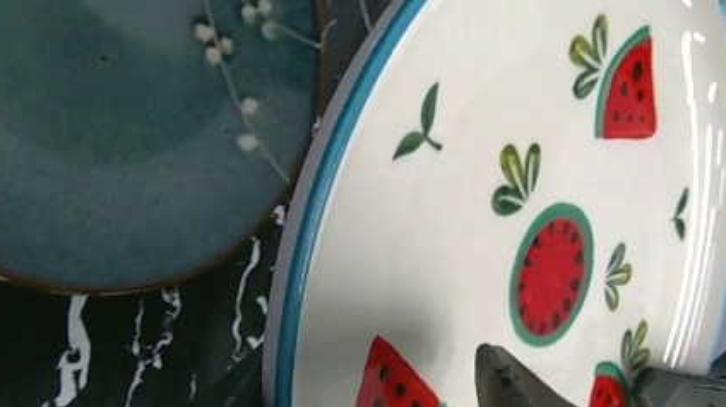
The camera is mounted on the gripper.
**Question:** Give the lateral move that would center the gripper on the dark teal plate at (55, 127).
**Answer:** Should be 120 millimeters left.

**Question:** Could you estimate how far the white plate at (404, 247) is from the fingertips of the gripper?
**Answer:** 28 millimeters away.

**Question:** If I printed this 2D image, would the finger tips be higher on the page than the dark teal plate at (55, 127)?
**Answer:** No.

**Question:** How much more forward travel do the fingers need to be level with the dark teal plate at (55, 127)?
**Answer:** The dark teal plate at (55, 127): 109 millimeters.

